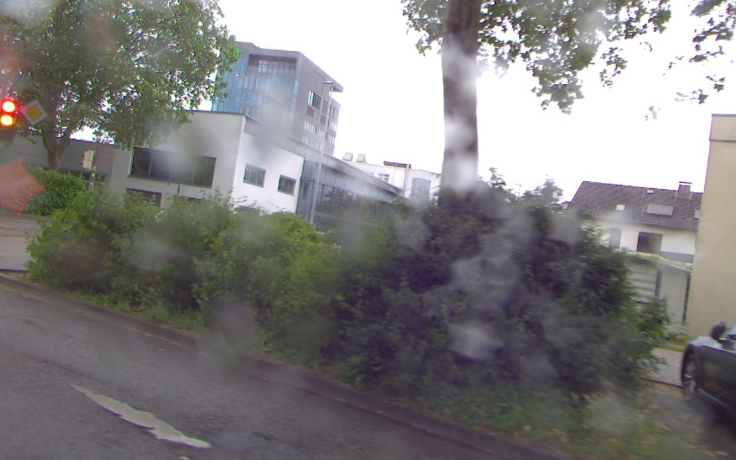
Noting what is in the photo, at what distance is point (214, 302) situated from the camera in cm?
836

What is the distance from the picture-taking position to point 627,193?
5582 centimetres

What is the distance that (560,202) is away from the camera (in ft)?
23.2

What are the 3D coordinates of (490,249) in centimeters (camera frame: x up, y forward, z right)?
(-20, 657, 134)

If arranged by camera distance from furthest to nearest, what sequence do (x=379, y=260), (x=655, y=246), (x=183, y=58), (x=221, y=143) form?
1. (x=655, y=246)
2. (x=221, y=143)
3. (x=183, y=58)
4. (x=379, y=260)

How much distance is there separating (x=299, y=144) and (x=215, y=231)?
52060 mm

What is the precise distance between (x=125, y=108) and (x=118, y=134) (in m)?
1.56

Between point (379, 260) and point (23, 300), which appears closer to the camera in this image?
point (379, 260)

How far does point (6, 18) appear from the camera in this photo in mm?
32108

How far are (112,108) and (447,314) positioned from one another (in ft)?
124

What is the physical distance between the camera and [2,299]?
28.7 feet

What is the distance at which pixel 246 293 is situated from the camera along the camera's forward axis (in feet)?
26.4

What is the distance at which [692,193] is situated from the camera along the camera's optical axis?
54059 millimetres

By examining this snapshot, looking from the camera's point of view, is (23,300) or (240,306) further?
(23,300)

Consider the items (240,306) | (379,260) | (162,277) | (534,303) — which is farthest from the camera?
(162,277)

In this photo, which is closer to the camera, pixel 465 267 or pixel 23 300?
pixel 465 267

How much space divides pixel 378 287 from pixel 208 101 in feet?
134

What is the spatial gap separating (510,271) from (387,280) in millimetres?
1368

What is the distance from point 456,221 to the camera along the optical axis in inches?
272

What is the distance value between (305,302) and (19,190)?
32824 mm

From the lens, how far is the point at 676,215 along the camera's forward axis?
50.9 meters

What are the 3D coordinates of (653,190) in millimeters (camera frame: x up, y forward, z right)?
(3650, 55891, 27150)

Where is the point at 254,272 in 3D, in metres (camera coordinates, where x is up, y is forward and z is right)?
(-0.56, 8.42, -1.51)
